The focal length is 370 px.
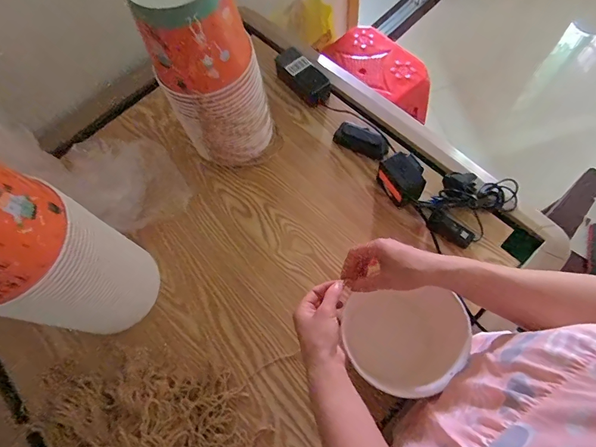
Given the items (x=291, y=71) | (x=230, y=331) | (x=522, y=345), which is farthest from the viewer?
(x=291, y=71)

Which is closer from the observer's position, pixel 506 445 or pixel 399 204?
pixel 506 445

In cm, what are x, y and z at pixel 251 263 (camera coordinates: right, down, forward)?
(-8.2, 7.2, 66.4)

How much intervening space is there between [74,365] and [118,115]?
500mm

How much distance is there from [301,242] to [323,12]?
797mm

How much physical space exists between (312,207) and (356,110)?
231 millimetres

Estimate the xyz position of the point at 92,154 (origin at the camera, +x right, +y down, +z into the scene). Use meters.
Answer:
(-0.391, -0.132, 0.707)

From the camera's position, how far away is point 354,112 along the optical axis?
0.76m

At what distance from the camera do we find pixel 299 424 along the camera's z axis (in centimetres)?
56.4

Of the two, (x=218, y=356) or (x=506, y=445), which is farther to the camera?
(x=218, y=356)

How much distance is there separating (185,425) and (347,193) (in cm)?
46.9

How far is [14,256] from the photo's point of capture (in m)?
0.38

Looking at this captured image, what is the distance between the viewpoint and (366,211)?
2.273 ft

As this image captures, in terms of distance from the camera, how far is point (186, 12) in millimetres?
461

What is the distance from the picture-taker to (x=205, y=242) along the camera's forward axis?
0.69 meters

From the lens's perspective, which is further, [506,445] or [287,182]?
[287,182]

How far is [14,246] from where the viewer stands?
0.37m

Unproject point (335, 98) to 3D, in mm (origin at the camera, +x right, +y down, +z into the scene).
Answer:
(77, -261, 773)

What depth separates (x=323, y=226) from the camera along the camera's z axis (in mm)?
688

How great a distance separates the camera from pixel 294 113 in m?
0.78

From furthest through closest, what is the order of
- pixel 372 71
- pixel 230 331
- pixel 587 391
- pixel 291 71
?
pixel 372 71 → pixel 291 71 → pixel 230 331 → pixel 587 391

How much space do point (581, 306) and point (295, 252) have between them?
0.41 metres

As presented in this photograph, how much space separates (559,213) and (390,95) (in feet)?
1.88
